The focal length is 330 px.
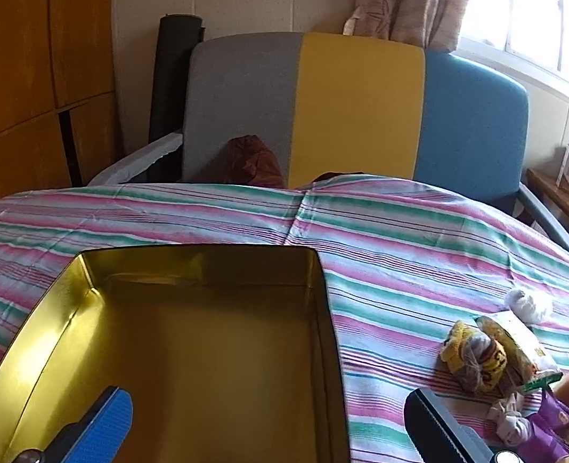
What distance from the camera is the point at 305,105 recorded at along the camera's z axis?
0.96 metres

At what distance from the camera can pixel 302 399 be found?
239mm

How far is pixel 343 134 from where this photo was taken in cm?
95.3

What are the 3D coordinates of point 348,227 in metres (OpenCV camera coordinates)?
(0.095, -0.007, 0.488)

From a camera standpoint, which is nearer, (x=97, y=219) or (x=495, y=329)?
(x=495, y=329)

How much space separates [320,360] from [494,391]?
18.8 cm

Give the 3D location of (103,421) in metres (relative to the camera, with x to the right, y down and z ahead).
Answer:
(-0.055, 0.055, 0.076)

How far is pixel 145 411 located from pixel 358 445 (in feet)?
0.57

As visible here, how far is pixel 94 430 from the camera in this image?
0.07 meters

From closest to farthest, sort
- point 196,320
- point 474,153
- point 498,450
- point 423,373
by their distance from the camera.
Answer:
point 498,450, point 423,373, point 196,320, point 474,153

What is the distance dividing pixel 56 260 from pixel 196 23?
42.62 inches

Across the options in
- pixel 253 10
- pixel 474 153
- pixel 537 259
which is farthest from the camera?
pixel 253 10

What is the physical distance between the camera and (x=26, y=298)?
329 mm

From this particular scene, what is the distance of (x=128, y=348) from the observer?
27.5 centimetres

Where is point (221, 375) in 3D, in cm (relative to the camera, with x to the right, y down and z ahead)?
(-5.4, 12.2, 25.7)

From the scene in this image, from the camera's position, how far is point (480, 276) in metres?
0.41

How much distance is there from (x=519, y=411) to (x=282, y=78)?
1.00 m

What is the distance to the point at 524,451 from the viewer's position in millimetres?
169

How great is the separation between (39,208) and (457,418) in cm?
80.2

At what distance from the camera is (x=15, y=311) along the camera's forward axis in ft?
1.00

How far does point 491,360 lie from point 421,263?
0.20 metres

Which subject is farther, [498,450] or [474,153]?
[474,153]

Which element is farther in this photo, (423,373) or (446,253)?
(446,253)
